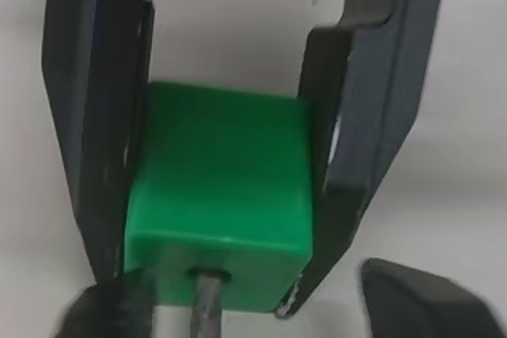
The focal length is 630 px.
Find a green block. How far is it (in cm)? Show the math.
Location: (219, 201)
Opposite edges: (132, 189), (310, 210)
Size in the image = √((310 - 132)² + (210 - 189)²) = 179 px
Actual size ≈ 2.7 cm
Distance = focal length × actual size / size in the image = 630 × 2.7 / 179 = 9.5 cm
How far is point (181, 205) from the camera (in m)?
0.094
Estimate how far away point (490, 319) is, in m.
0.075
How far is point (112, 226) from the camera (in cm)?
9.9
